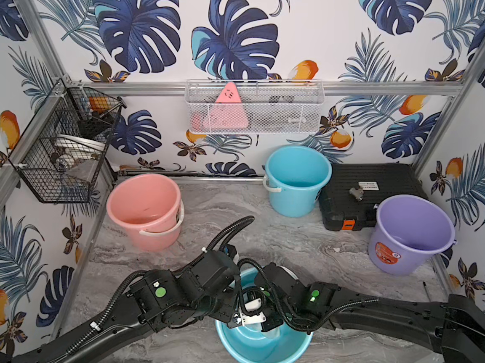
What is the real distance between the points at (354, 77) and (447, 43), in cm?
25.0
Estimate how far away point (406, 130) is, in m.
1.094
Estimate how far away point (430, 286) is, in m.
0.962
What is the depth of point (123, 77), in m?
0.937
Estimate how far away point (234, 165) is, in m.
1.239
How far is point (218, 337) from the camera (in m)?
0.666
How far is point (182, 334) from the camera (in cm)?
87.3
